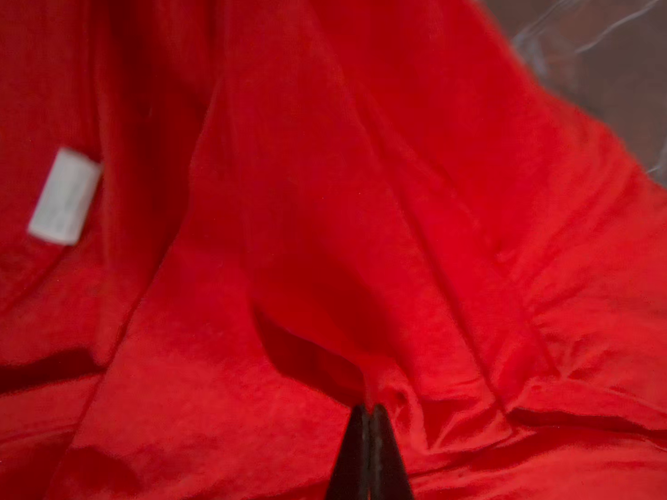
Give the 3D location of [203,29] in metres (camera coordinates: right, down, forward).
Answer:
(-0.040, -0.066, 0.103)

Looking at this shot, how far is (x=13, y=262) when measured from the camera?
10.9 cm

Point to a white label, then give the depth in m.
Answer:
(64, 197), 0.106 m

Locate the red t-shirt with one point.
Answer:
[358,212]

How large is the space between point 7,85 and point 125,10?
0.126 ft

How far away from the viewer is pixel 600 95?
0.459 feet

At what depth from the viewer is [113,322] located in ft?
0.382

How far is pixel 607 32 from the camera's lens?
13.4cm

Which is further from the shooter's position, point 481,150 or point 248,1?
point 481,150

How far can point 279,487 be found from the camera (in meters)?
0.146

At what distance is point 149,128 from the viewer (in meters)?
0.108

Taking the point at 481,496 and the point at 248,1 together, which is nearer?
the point at 248,1

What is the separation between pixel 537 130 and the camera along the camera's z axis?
0.122 m

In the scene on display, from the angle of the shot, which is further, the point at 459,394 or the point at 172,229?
the point at 459,394

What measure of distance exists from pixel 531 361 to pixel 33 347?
0.695ft

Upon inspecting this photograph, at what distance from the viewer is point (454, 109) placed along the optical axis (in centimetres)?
11.9

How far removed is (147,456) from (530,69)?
0.732 ft

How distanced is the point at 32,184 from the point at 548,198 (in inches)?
7.59

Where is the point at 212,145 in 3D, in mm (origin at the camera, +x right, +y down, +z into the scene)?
(-41, -33, 111)
